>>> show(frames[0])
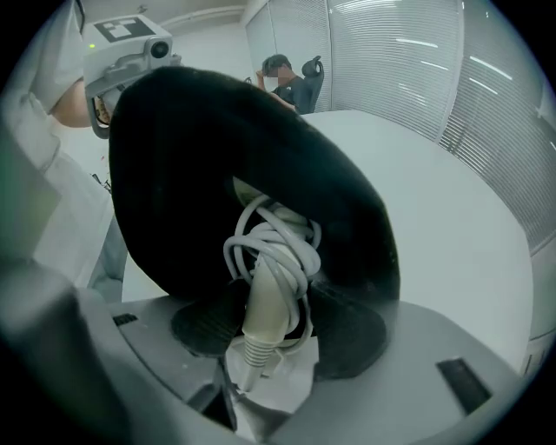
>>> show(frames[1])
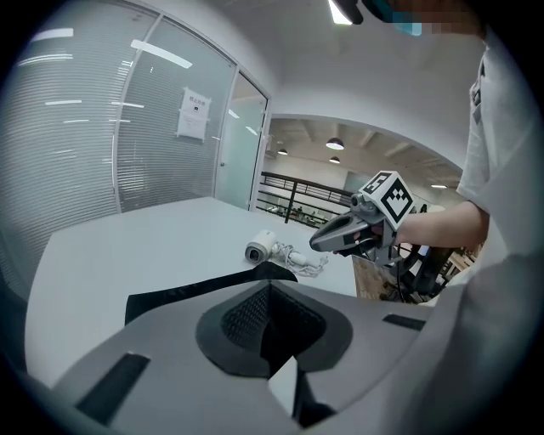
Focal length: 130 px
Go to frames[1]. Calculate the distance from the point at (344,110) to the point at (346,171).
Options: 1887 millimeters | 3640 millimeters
3640 millimeters
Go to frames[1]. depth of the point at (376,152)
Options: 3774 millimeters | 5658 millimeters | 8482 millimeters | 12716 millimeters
3774 millimeters
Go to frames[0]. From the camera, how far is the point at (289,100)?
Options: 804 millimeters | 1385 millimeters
804 millimeters
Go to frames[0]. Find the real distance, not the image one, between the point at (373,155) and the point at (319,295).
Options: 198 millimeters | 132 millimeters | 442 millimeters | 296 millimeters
296 millimeters
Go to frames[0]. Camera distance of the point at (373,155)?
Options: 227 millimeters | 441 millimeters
227 millimeters
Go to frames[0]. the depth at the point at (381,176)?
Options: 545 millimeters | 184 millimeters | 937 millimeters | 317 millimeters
184 millimeters
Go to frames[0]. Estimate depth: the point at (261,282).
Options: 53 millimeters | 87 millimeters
87 millimeters
